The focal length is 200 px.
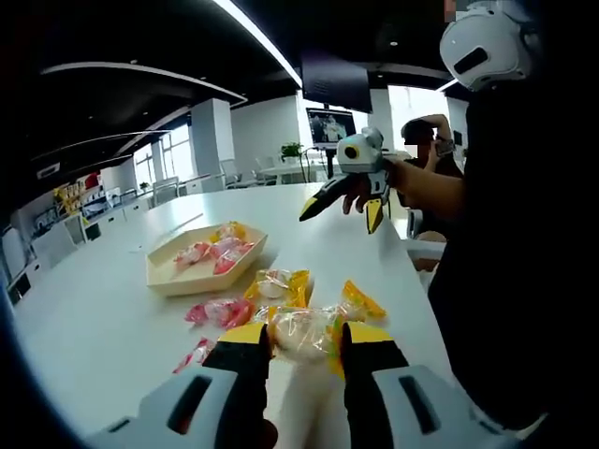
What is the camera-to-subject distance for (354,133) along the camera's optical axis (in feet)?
3.636

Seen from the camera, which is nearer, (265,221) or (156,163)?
(265,221)

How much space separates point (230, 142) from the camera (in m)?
4.050

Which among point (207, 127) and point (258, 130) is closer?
point (207, 127)

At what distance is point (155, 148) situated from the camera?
4429 mm

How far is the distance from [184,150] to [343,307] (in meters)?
5.869

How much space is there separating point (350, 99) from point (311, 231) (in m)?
1.001

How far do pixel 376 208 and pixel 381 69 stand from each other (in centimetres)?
442.7

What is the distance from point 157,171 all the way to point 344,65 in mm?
6128

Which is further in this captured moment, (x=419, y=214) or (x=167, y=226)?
(x=419, y=214)

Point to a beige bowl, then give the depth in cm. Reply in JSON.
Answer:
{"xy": [174, 274], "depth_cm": 25.0}

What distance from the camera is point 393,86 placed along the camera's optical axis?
3.472 meters

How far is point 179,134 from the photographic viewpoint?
429.8cm

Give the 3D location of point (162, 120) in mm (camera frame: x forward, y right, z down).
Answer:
(3483, -3660, -2752)

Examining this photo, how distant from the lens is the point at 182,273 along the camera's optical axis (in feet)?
0.829

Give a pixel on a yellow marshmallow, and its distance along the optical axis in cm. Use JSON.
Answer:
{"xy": [278, 283], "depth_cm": 20.1}

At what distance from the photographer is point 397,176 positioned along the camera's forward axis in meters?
0.356

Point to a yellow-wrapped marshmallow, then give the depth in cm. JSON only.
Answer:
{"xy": [301, 329], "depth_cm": 8.9}

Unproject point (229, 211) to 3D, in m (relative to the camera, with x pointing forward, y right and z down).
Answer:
(0.580, -0.234, -0.049)

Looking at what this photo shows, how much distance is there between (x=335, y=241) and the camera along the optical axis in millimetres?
326
